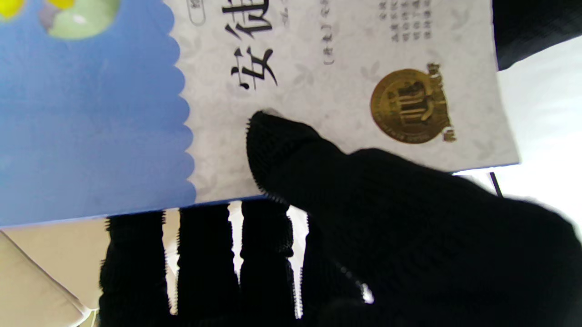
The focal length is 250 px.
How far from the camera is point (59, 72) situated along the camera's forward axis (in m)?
0.076

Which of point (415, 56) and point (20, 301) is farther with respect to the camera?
point (20, 301)

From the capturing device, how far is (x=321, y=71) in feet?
0.299

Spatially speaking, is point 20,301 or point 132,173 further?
point 20,301

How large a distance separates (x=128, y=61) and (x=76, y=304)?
1.522 ft

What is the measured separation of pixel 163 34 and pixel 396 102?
85mm

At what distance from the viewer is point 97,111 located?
0.258 ft

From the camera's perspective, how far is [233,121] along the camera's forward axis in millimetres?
88

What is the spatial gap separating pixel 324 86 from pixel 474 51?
6.0 centimetres

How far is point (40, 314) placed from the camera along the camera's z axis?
35.7 cm

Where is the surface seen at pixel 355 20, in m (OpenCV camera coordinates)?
(0.027, -0.052, 0.090)

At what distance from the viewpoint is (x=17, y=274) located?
0.356 m

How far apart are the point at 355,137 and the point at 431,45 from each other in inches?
1.78

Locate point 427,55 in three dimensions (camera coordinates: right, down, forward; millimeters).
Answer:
(55, -41, 93)

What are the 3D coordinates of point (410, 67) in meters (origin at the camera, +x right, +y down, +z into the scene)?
(0.048, -0.036, 0.093)

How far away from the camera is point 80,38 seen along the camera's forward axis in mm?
77

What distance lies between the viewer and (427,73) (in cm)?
9.3

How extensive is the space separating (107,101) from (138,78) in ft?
0.041

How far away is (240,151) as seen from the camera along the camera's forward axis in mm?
88

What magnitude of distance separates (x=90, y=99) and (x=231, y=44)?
0.160 ft

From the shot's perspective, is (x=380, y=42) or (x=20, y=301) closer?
(x=380, y=42)
